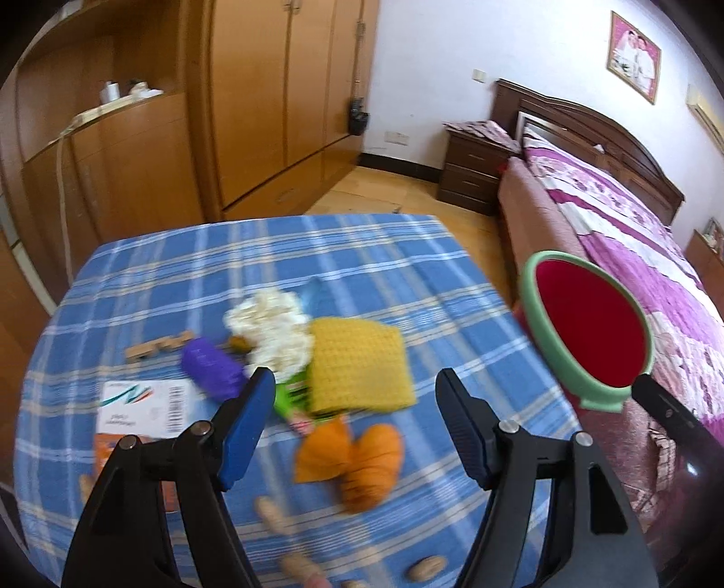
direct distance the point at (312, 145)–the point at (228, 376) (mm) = 1314
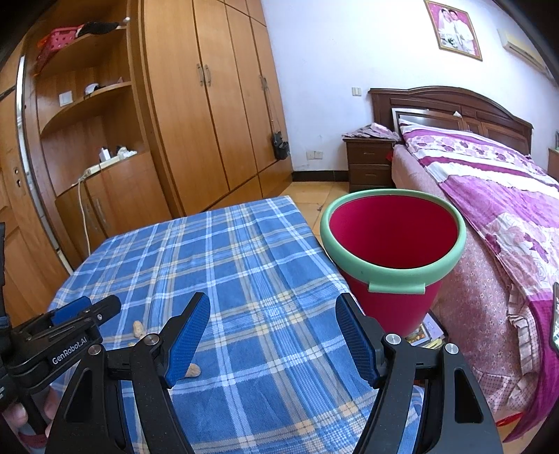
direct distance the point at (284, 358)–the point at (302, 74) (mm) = 2340
